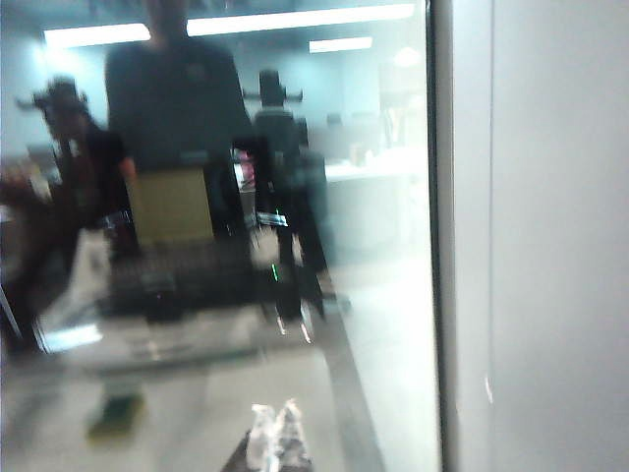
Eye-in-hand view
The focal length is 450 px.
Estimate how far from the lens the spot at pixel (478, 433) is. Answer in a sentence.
The camera is 0.492 metres from the spot at pixel (478, 433).
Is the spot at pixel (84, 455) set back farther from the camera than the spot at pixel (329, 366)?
No.
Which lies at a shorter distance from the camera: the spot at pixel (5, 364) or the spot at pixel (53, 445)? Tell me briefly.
The spot at pixel (53, 445), by the look of it.
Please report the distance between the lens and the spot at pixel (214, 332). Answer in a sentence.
The depth is 1.046 metres.
